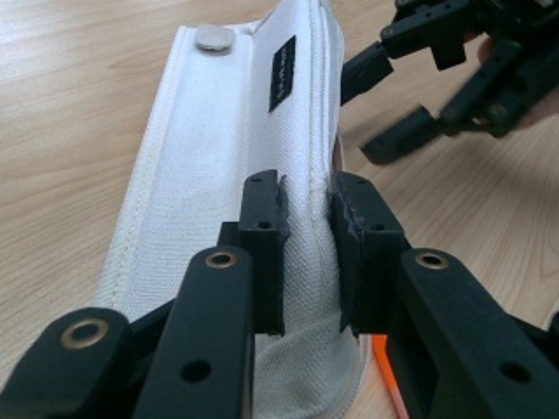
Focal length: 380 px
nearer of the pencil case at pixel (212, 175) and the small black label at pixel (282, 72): the small black label
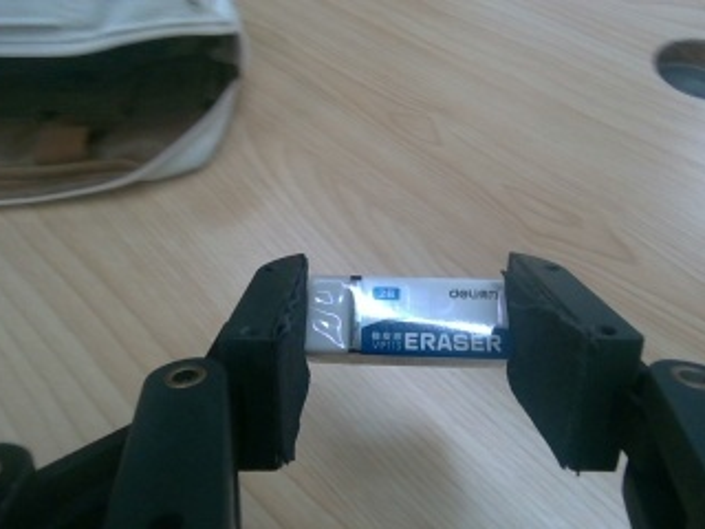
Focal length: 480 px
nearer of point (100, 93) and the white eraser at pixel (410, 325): the white eraser at pixel (410, 325)
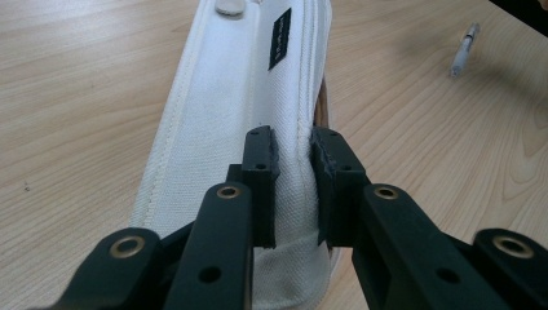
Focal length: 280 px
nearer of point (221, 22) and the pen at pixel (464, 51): point (221, 22)
